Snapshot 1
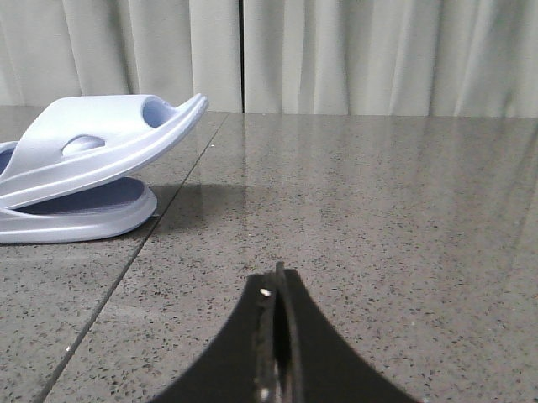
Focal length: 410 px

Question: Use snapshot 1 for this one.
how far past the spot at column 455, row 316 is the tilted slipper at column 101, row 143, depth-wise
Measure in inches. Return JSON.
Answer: {"value_in": 2.2}

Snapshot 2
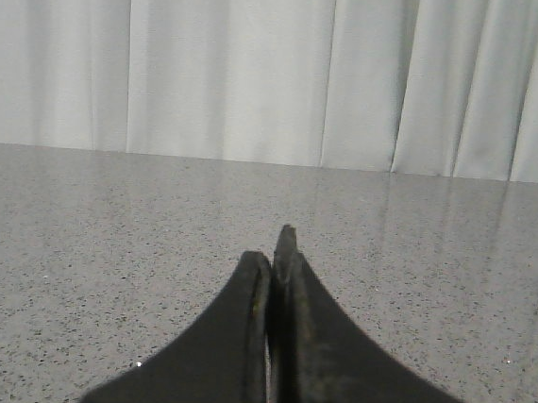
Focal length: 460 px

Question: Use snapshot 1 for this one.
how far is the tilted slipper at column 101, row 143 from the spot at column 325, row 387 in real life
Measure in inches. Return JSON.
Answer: {"value_in": 11.2}

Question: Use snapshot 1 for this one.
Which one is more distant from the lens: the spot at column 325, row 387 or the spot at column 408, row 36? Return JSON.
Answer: {"value": "spot at column 408, row 36"}

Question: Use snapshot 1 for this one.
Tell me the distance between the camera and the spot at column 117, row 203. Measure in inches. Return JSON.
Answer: {"value_in": 13.5}

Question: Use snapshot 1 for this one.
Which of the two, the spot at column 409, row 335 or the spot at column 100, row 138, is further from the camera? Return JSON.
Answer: {"value": "spot at column 100, row 138"}

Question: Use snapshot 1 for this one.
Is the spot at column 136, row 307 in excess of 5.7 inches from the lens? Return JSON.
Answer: {"value": true}

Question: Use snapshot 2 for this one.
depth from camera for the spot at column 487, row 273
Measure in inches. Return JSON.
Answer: {"value_in": 16.2}

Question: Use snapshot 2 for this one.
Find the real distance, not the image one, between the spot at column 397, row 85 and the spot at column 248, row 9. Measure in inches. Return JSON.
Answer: {"value_in": 10.0}

